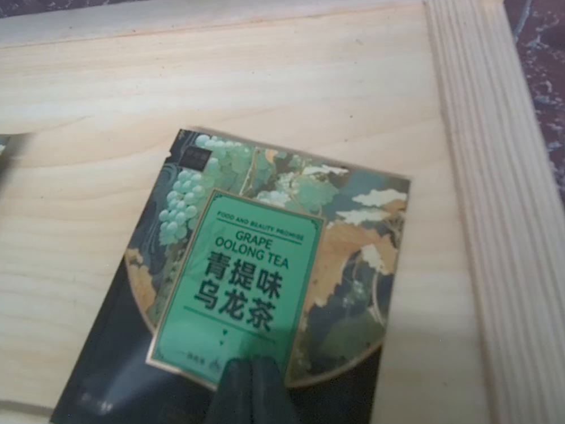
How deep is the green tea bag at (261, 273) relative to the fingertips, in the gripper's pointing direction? ~22 mm
